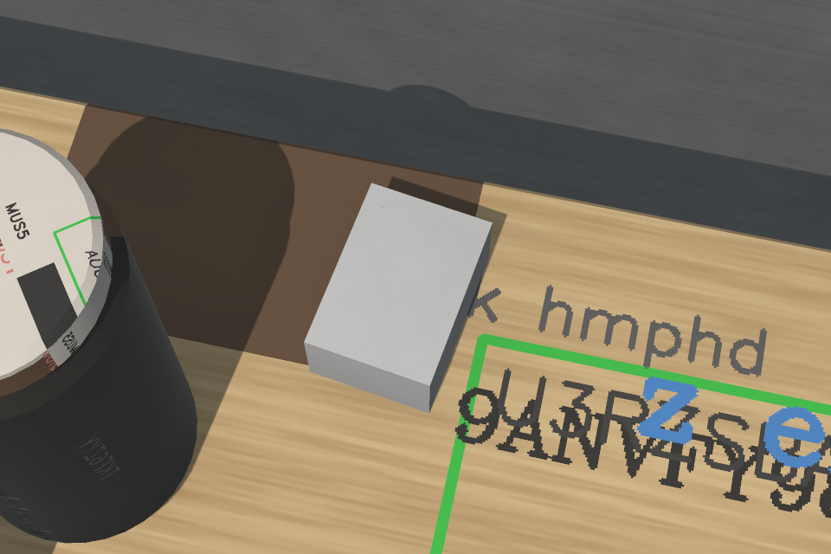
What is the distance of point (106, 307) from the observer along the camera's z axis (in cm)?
34.4

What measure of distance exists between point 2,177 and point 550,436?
19.7 centimetres

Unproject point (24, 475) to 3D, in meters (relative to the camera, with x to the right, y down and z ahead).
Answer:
(-0.099, 0.050, 0.376)

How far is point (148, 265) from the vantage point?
0.486 meters

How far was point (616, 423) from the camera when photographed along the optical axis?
464 mm

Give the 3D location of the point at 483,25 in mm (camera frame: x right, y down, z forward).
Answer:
(40, -147, 872)

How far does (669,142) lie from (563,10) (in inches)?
5.79

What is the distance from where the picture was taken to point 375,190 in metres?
0.467

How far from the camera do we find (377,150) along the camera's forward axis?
104.5 cm

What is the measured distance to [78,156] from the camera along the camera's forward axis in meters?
0.501

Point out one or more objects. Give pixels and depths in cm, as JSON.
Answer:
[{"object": "block", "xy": [398, 297], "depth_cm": 45.2}]

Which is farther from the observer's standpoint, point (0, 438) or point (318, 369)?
point (318, 369)

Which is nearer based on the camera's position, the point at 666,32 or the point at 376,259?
the point at 376,259

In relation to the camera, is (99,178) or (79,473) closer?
(79,473)

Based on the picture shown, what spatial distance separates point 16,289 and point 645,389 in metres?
0.215

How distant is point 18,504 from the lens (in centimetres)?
40.4

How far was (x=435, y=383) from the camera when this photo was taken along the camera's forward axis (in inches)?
17.93

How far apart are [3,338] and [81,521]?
0.374ft
